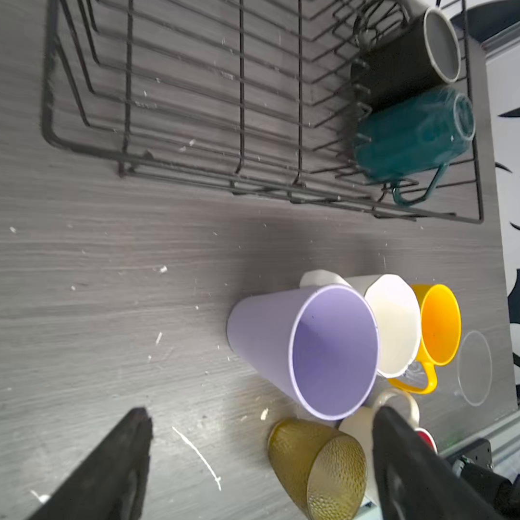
(1) If you counted objects on each side of the photo's vertical midline, which side's count, left or right, would include the yellow mug at (440, 313)?
A: right
B: left
Solution: A: right
(2) With image rows numbered from the top starting at zero, is the row number of the black mug at (411, 61) smaller than that of the yellow mug at (440, 313)?
A: no
B: yes
Solution: B: yes
